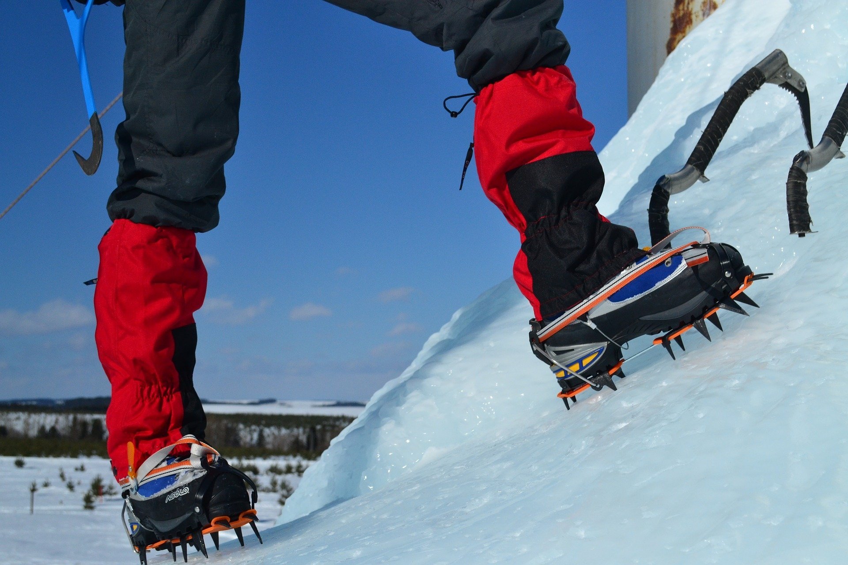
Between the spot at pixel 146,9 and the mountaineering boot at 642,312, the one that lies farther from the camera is the spot at pixel 146,9.
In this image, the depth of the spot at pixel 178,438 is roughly 1.5 metres.
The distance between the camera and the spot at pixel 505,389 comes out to 1.8 metres.
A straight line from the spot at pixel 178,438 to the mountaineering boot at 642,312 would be 0.7 metres long.
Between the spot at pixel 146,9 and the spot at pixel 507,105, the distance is 0.6 metres.
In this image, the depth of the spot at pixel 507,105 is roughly 1.3 metres.
